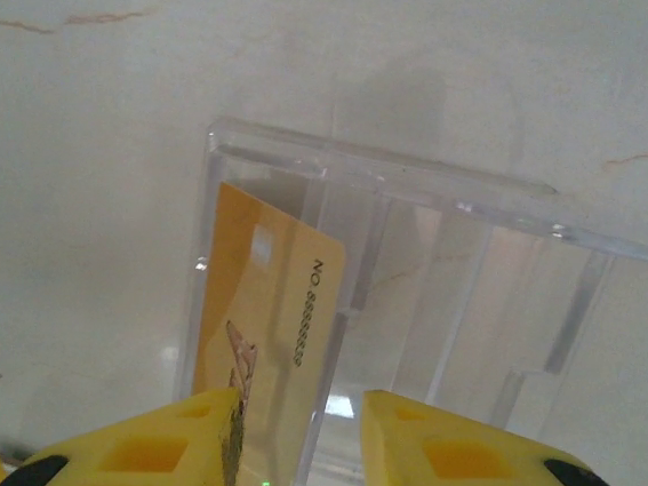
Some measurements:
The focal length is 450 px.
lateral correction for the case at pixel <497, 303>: right
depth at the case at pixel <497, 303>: 5 inches
